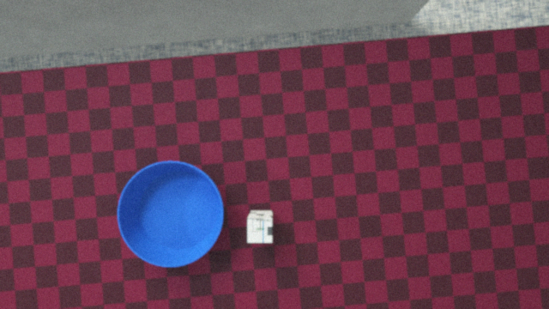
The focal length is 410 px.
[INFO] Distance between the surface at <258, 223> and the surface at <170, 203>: 139mm
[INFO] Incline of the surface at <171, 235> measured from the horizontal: 0°
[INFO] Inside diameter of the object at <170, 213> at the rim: 124mm
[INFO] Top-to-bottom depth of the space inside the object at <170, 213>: 43mm
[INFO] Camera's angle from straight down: 1°
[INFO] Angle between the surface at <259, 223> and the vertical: 89°
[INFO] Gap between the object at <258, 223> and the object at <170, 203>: 31mm
